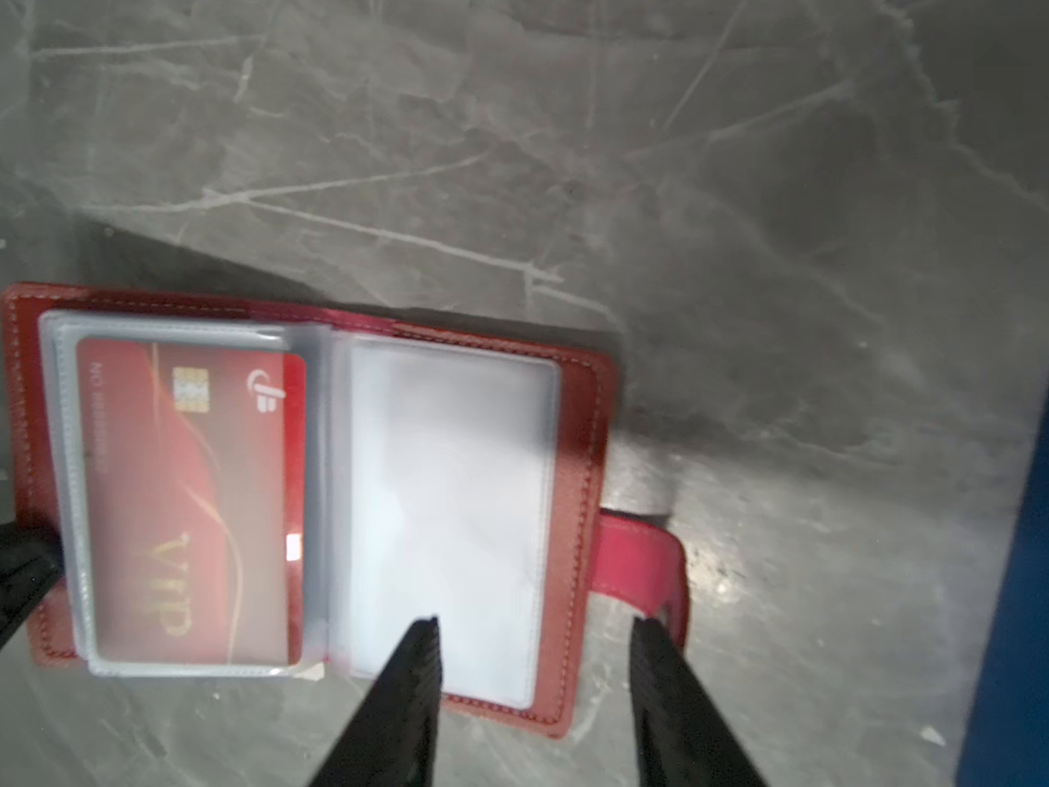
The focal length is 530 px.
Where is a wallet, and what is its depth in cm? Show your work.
Location: (579, 444)
Endpoints: (14, 460), (683, 553)
Size in the image = √((683 − 14)² + (553 − 460)²) = 675 px
Actual size ≈ 18.4 cm
Distance = focal length × actual size ÷ size in the image = 530 × 18.4 ÷ 675 = 14.4 cm
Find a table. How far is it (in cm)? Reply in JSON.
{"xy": [557, 95], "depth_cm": 12.1}
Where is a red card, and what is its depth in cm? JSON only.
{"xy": [191, 510], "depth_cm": 13.3}
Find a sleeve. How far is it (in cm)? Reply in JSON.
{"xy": [444, 500], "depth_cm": 14.1}
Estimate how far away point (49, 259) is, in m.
0.155
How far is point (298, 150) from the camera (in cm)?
13.4
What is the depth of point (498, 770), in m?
0.161
